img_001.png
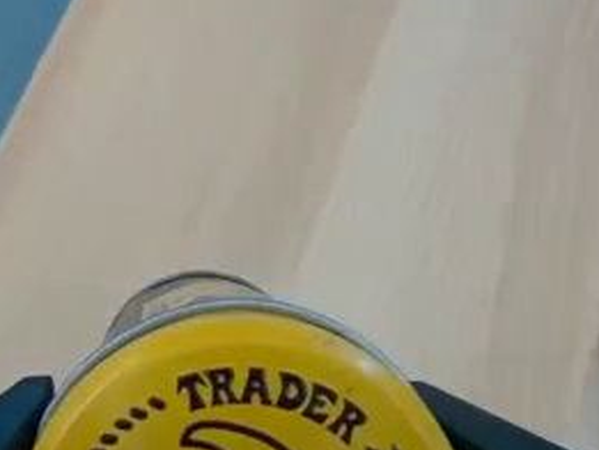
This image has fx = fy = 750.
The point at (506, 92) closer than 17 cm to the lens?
Nope.
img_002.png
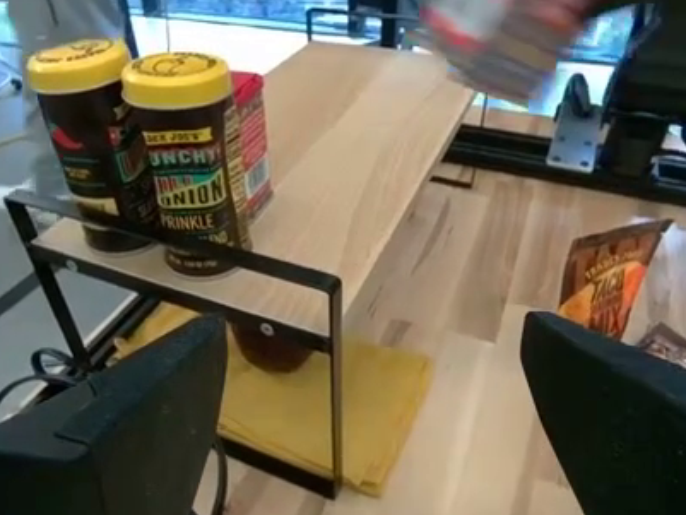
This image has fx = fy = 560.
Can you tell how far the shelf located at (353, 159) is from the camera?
39.9 cm.
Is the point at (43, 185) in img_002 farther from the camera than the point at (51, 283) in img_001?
Yep.
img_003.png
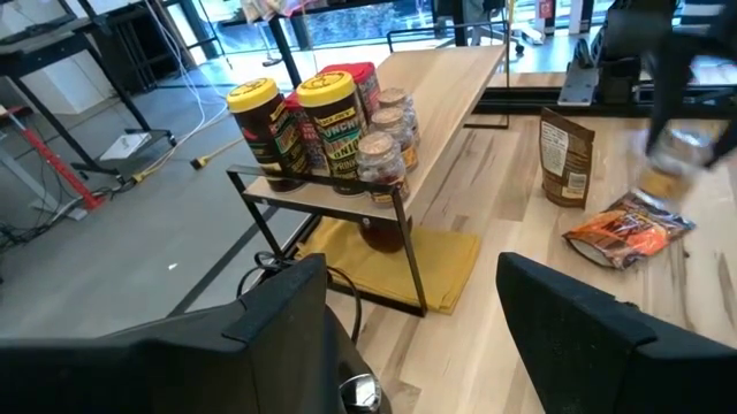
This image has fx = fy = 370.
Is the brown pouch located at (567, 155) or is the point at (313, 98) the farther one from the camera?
The brown pouch located at (567, 155).
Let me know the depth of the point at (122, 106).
383.0 cm.
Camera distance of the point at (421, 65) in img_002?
54.9 cm.
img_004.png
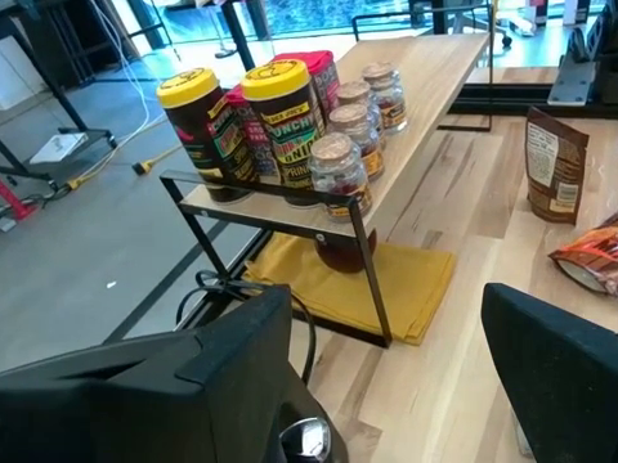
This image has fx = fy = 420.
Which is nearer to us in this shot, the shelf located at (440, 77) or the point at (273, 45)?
The shelf located at (440, 77).
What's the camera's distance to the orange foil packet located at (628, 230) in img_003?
41.8 cm.
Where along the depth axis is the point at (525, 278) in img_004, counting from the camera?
41.0 cm.
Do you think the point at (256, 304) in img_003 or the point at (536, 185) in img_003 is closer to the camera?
The point at (256, 304) in img_003.
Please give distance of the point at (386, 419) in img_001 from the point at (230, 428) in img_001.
1.5 cm.
